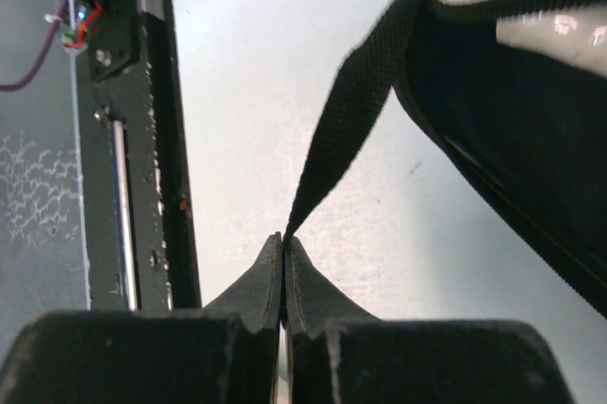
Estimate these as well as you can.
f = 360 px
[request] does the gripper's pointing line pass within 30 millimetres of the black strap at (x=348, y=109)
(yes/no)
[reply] no
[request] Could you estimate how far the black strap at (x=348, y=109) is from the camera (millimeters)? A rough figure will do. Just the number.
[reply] 119
